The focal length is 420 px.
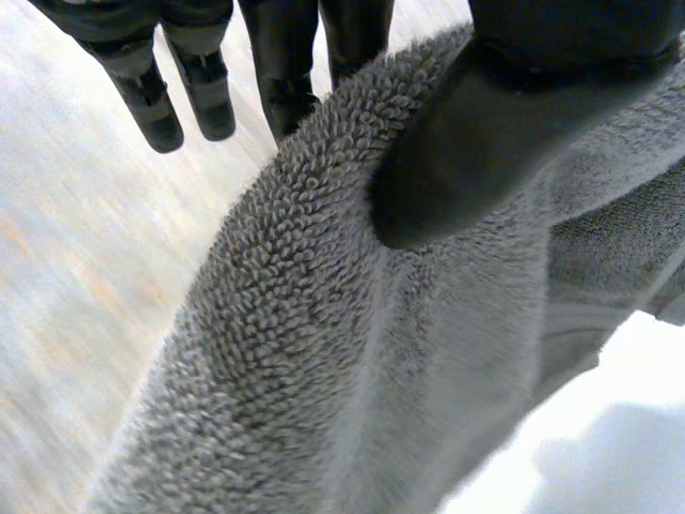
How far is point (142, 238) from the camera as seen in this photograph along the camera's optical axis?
0.61 m

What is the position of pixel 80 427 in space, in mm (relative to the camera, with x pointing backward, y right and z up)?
(-568, -358, -228)

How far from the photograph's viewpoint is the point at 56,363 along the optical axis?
22.54 inches

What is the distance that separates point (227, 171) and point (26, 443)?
18.19 inches

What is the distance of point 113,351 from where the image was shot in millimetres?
588

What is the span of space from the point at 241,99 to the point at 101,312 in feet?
1.26

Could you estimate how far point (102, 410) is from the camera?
576 mm

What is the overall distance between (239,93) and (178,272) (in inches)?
11.78

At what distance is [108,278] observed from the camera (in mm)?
599

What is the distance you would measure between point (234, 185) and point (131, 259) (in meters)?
0.19

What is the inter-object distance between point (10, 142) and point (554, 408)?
0.79 metres

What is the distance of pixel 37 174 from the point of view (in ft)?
1.96

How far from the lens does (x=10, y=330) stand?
0.57m

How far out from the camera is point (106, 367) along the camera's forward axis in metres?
0.58

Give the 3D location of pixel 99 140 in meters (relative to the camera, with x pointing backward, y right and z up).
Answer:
(-0.620, -0.364, 0.178)

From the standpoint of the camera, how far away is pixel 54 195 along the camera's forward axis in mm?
599

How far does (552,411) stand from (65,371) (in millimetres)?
621

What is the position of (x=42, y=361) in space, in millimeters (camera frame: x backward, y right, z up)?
(-570, -412, -138)
